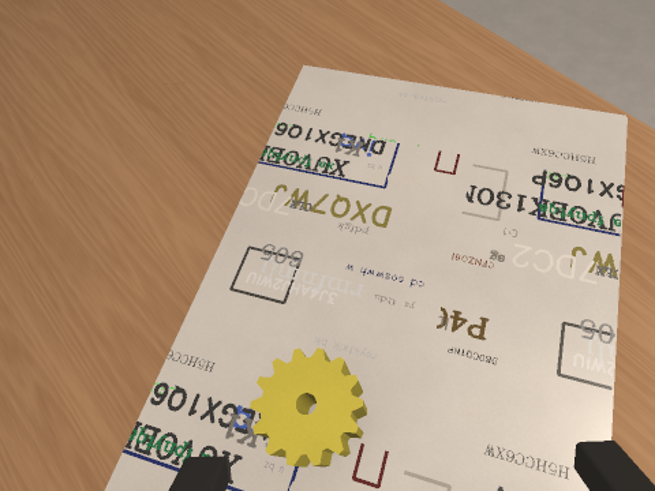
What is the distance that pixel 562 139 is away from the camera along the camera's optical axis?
203mm

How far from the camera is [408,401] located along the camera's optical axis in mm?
162

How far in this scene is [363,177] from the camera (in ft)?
0.68

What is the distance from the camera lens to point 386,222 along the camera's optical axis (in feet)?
0.64

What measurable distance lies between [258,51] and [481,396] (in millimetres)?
222

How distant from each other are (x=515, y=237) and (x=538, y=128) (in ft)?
0.20

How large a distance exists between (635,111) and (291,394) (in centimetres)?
136.9

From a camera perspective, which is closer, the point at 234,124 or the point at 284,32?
the point at 234,124

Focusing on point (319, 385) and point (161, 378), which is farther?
point (161, 378)

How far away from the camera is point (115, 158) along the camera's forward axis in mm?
247

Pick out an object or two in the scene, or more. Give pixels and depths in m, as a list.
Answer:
- book (410,289): 0.181 m
- gear (296,396): 0.146 m

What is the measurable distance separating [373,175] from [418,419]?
10.6 centimetres

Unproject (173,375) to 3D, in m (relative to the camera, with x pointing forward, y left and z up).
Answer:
(0.179, 0.058, -0.050)

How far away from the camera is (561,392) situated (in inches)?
6.14

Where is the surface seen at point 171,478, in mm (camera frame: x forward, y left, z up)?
(163, 54, -80)

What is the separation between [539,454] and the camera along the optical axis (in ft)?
0.49

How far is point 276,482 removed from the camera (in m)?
0.16
